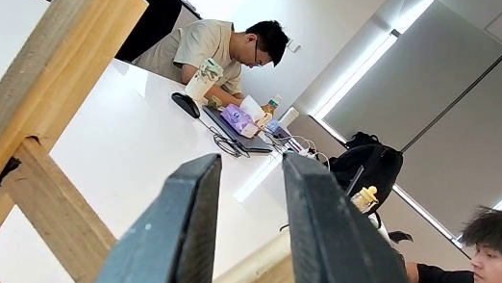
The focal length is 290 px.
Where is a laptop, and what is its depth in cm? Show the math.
Position in the image: (250, 145)
Edges: (208, 116), (263, 152)
Size in pixels = sqrt((263 - 208)^2 + (152 - 116)^2) = 66 px
Actual size ≈ 24.6 cm
Depth = focal length * actual size / size in pixels = 290 * 24.6 / 66 = 108.1 cm
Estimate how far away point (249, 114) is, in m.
1.063
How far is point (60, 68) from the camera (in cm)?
13.6
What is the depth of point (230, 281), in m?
0.123
